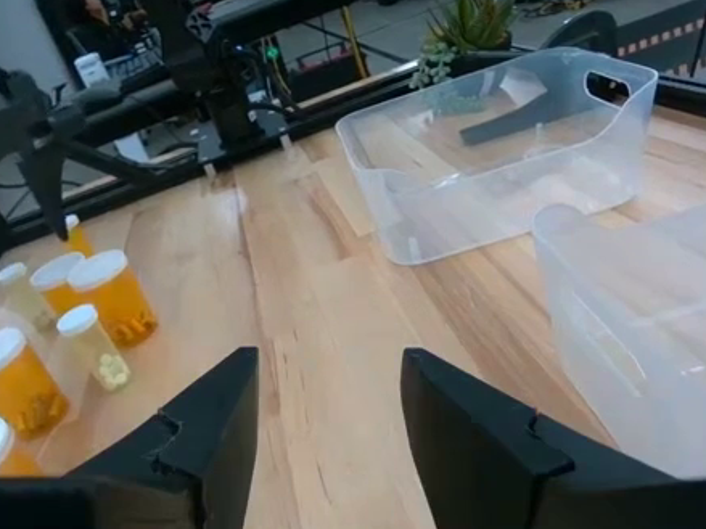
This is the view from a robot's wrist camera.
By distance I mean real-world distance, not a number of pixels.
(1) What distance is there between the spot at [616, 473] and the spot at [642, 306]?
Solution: 26.2 centimetres or so.
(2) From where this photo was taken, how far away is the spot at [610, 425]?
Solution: It's roughly 23.4 centimetres from the lens.
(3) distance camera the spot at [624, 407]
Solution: I'd estimate 21.0 centimetres.
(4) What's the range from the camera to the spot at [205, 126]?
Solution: It's about 77.3 centimetres away.
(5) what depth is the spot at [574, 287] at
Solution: That's 21.7 centimetres.
